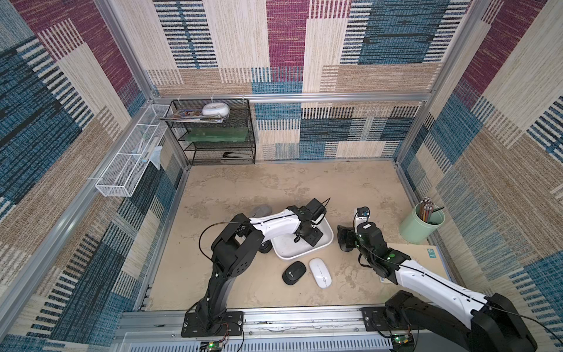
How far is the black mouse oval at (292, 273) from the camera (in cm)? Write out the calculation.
Edges: (284, 284), (301, 262)
Real size ≈ 10.2 cm
Size in pixels = √((301 - 284)² + (284 - 262)²) = 28 px
Focal length ≈ 220 px
Depth = focal length · real size / size in pixels = 220 · 10.2 / 28 = 80.1 cm
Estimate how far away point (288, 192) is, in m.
1.10
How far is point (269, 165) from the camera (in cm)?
123.0
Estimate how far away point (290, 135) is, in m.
1.15
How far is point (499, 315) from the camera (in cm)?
44.9
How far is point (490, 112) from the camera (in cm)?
70.5
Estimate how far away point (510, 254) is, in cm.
65.7
